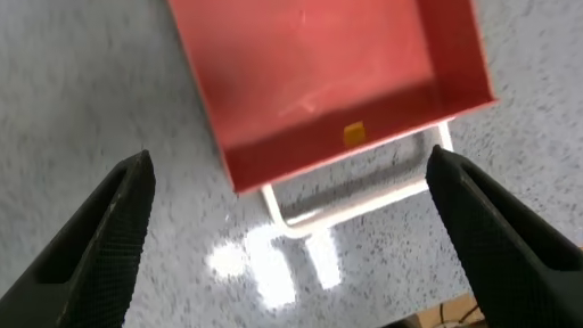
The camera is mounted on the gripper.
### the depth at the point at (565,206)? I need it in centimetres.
36.3

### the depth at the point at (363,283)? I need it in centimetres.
32.3

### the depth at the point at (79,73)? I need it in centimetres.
26.2

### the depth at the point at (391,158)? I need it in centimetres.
32.1

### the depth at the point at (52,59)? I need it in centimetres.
25.7

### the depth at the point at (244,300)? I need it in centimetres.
30.0

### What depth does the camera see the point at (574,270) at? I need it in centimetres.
8.1

